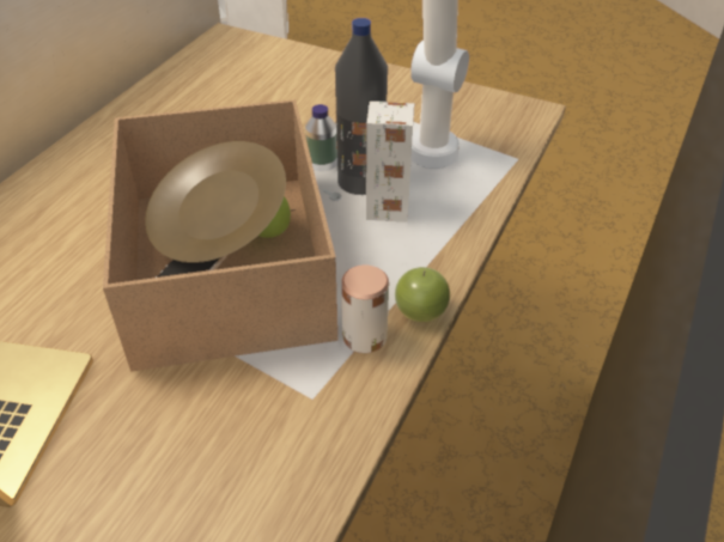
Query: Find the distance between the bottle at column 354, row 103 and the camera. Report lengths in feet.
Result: 4.0 ft
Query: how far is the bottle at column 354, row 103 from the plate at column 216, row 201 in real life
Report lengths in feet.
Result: 0.9 ft
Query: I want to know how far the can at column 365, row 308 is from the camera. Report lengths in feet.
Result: 3.4 ft
